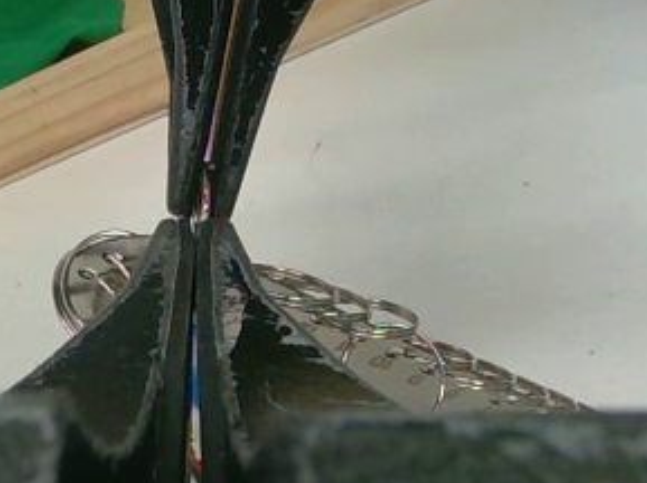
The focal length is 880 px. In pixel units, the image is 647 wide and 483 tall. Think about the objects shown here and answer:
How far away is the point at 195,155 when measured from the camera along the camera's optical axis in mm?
163

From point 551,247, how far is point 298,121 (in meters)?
0.156

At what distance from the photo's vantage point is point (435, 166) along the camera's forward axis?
0.394m

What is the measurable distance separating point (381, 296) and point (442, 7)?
19.5cm

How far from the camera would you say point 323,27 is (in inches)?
18.92

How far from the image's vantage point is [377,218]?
15.17 inches

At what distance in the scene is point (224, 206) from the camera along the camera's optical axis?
0.567ft

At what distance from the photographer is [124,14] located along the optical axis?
0.595 metres

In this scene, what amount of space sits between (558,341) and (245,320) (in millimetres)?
237

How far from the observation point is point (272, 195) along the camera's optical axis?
0.418 m

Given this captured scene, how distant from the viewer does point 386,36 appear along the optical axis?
473 millimetres

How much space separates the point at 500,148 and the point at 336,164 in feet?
0.249

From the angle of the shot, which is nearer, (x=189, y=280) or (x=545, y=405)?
(x=189, y=280)

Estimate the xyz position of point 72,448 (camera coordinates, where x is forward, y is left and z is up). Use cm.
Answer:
(3.6, 1.0, -0.8)

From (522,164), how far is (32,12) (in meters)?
0.393

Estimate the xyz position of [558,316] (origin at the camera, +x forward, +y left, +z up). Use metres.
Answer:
(0.324, -0.081, -0.025)

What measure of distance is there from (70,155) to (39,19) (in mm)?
156

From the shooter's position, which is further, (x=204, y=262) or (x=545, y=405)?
(x=545, y=405)

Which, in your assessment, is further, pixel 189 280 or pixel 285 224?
pixel 285 224

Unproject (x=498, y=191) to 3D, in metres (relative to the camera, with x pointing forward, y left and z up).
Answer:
(0.372, -0.071, 0.022)

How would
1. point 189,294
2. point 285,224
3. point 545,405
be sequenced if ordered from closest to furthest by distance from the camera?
point 189,294, point 545,405, point 285,224

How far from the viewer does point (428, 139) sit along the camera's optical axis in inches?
16.01

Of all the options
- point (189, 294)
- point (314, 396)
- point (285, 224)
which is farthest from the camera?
point (285, 224)
